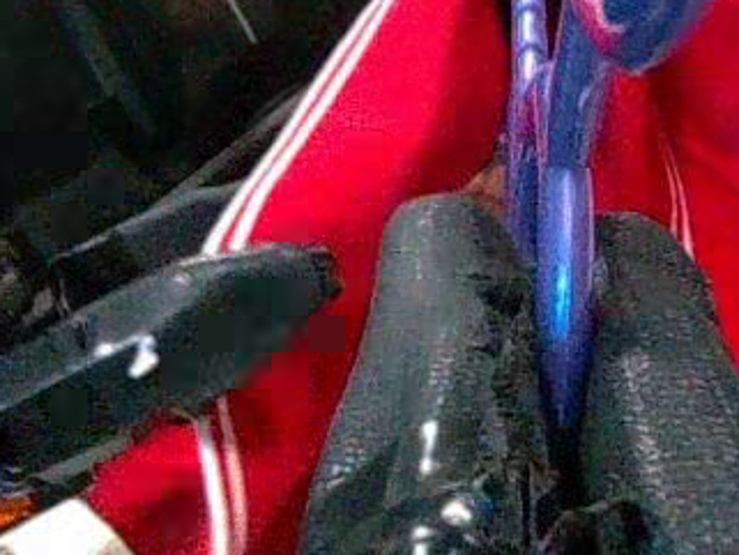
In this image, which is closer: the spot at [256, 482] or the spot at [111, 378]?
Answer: The spot at [111, 378]
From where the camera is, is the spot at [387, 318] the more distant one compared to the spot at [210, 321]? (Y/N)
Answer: N
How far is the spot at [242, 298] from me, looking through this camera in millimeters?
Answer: 203 millimeters
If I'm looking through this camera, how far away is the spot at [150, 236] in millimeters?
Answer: 266 millimeters
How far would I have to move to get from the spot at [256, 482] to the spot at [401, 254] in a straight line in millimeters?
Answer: 167 millimeters
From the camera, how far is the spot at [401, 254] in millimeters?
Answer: 78 millimeters
